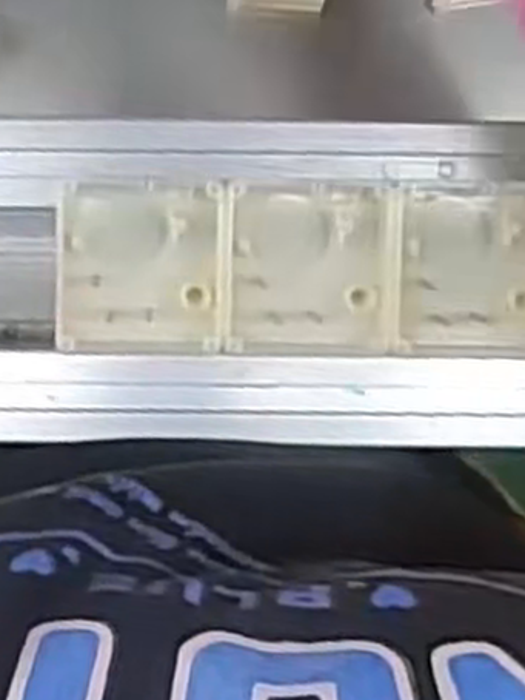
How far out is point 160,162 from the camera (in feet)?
1.267

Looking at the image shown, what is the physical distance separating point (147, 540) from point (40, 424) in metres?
0.113

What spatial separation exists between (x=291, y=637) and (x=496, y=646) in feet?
0.131

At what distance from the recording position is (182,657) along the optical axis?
0.786 ft

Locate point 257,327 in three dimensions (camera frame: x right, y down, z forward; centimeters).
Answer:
(-0.2, -0.7, 37.3)

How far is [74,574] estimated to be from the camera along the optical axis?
26.1cm

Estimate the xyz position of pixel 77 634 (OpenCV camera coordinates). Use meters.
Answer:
(-0.037, 0.056, 0.243)

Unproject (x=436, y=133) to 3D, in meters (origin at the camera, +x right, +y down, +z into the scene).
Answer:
(0.053, -0.067, 0.382)

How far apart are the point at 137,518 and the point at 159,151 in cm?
13.5

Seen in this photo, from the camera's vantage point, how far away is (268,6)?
493 mm

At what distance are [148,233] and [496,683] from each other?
0.607 ft

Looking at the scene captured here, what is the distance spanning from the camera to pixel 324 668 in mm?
242

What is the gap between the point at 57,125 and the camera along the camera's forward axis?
0.376 metres

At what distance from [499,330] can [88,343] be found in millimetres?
124

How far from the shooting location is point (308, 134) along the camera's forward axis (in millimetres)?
388

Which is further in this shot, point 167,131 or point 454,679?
point 167,131

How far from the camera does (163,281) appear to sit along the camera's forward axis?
1.224ft

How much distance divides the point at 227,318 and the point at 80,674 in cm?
15.1

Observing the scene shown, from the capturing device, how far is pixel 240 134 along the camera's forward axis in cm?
38.9
